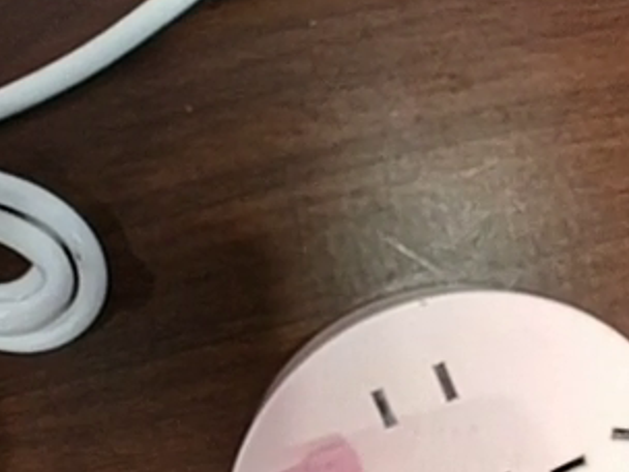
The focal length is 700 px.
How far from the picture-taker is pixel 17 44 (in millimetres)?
164

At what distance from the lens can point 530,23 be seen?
160mm

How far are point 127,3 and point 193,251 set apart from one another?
0.06m

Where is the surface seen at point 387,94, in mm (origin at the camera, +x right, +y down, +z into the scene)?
(17, -33, 160)

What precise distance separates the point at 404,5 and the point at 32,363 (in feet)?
0.41

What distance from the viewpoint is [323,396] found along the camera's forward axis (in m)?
0.13

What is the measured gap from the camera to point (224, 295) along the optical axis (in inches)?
6.26

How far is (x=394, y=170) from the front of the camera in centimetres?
15.9

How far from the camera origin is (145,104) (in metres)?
0.16

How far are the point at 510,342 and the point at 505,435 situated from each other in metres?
0.02

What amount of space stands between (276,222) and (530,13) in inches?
3.17

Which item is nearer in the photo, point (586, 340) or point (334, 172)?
point (586, 340)

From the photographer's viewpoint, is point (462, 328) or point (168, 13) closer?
point (462, 328)

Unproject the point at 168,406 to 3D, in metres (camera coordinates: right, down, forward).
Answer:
(-0.035, 0.040, 0.158)

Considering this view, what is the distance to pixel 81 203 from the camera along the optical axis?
16.1 centimetres

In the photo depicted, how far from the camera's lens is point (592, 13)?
160 millimetres

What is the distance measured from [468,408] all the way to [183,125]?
0.298 feet

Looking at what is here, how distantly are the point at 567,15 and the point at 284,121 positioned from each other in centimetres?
7.5

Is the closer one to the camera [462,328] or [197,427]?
[462,328]

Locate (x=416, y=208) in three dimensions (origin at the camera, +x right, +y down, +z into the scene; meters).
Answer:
(0.023, -0.006, 0.159)

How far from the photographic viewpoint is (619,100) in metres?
0.16
